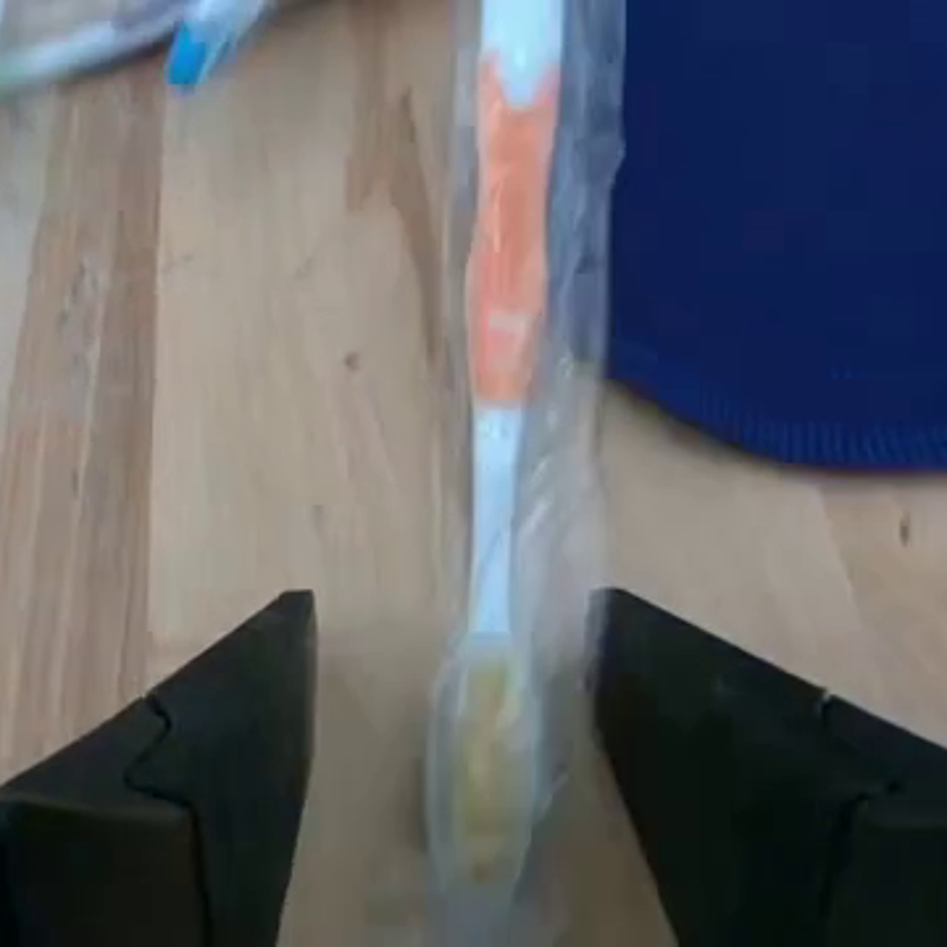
Horizontal and vertical move so the jaws point at the orange toothbrush near 514,419? Answer in a sentence.
Aiming the tool tip at the orange toothbrush near 514,419 without moving forward requires 0.010 meters to the right and 0.022 meters up.
How much distance separates the camera from the orange toothbrush near 514,419? Answer in a sentence.
From the viewpoint of this photo, the orange toothbrush near 514,419 is 0.117 meters away.
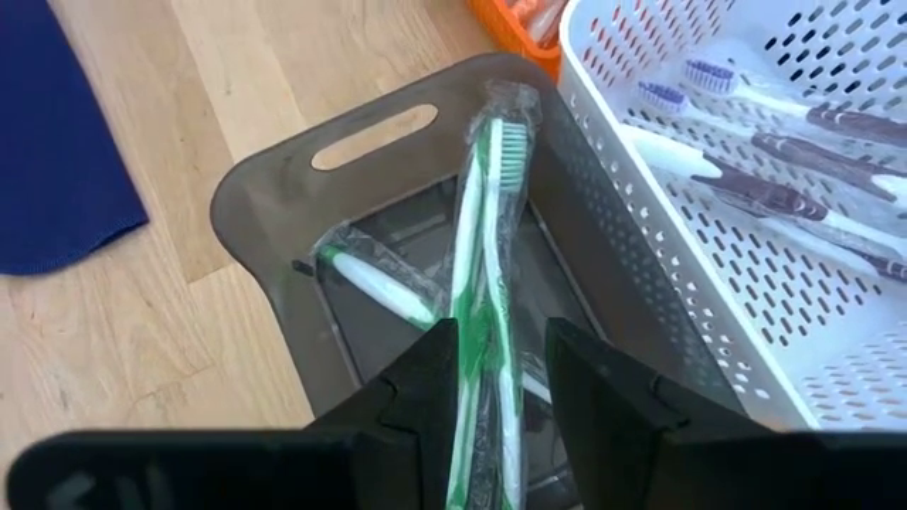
Horizontal and vertical move so the jaws point at the grey bin near 269,179? Answer in a sentence.
Aiming the tool tip at the grey bin near 269,179 without moving forward requires 0.084 meters to the left and 0.021 meters up.
How much distance separates the camera from the grey bin near 269,179? Answer in a sentence.
From the viewpoint of this photo, the grey bin near 269,179 is 0.180 meters away.
